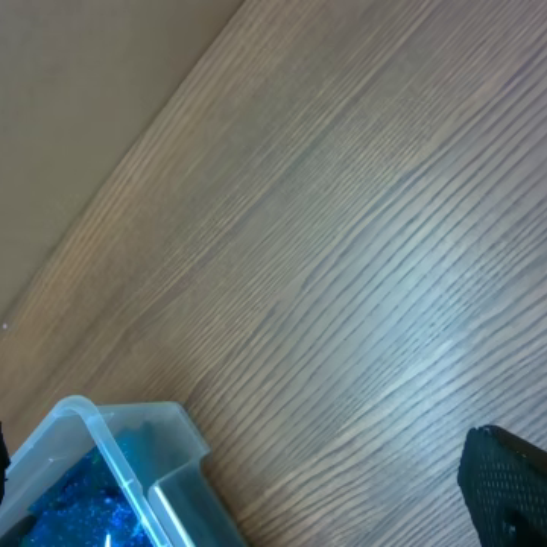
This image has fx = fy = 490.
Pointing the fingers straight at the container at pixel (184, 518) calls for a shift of 4 cm to the left and 27 cm down.
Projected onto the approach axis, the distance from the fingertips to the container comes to 20 cm.
